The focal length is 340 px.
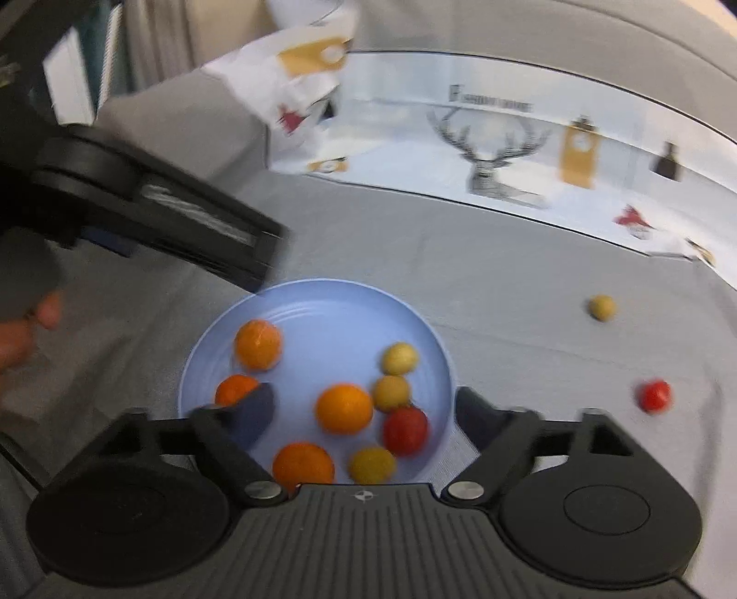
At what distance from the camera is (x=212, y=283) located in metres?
0.331

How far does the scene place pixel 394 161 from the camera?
0.493 meters

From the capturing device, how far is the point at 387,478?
0.627 feet

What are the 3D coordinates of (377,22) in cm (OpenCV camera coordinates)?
(1.8, -45.5, 40.6)

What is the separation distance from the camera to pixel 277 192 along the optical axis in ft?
1.447

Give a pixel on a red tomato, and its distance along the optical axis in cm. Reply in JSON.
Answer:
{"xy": [406, 431], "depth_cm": 20.5}

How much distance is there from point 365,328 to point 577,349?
193mm

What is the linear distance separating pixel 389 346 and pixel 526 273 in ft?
0.599

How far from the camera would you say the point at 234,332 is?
265 millimetres

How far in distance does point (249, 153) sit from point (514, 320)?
14.48 inches

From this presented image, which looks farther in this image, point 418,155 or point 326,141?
point 326,141

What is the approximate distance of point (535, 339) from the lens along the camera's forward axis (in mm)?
279

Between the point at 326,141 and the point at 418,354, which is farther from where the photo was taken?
the point at 326,141

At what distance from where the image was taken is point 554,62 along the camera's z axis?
35.9cm

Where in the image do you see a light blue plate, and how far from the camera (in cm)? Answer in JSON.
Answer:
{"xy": [323, 300], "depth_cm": 29.0}

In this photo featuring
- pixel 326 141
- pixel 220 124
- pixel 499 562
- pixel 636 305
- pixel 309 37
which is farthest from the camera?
pixel 326 141

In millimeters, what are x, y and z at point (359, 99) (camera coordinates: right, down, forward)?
(-12, -349, 499)

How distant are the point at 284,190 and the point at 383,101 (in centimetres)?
23.1

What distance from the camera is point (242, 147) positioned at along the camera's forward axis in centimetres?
37.3
